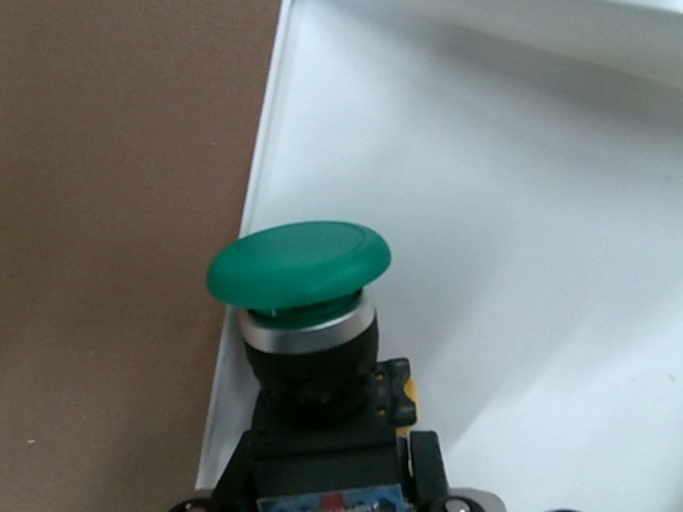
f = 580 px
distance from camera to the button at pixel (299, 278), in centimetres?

It's about 12.5 centimetres away.

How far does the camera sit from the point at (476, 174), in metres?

That's 0.197 metres.

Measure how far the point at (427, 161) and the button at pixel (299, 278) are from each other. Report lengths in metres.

Somewhere around 0.084 metres.

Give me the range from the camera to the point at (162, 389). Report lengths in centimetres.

The depth is 25.0 centimetres.

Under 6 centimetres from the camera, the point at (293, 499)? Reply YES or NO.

NO

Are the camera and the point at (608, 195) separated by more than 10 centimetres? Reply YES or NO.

YES

